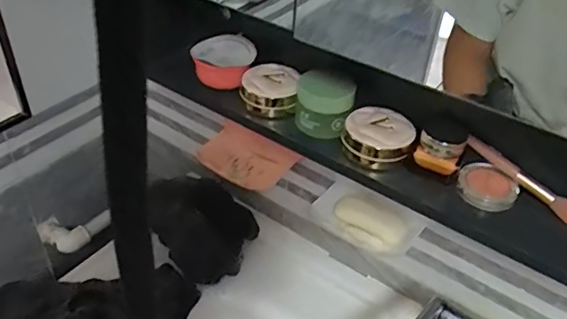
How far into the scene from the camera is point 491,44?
0.89 metres

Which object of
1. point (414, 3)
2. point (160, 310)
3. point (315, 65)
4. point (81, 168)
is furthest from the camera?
point (414, 3)

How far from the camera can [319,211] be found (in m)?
0.68

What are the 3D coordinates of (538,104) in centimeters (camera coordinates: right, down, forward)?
(41.4, -8.9, 85.5)

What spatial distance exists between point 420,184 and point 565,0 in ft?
1.57

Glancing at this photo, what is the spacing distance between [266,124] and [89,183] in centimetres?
52.3

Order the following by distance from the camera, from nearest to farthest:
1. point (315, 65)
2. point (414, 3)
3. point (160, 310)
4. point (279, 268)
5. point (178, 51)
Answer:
point (315, 65) → point (178, 51) → point (160, 310) → point (279, 268) → point (414, 3)

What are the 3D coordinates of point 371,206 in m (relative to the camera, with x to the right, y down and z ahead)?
(0.115, 0.061, 0.687)

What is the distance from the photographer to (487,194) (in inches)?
20.30

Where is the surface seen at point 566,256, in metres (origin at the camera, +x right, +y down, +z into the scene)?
(0.271, 0.093, 0.501)

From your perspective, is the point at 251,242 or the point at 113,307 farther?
the point at 251,242

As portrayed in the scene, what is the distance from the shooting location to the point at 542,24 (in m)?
0.83

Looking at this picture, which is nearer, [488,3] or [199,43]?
[199,43]

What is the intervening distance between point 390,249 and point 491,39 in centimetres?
45.8

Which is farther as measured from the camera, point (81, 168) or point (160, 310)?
point (81, 168)

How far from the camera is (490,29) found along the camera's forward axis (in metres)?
0.88

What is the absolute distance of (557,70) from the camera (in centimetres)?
83.7

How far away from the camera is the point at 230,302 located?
78.2 cm

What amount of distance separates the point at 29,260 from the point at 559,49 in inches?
38.79

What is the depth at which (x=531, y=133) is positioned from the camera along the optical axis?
49.2 cm

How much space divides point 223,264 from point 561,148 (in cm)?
48.6

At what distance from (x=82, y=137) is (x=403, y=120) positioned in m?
0.63

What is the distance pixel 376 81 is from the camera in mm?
562
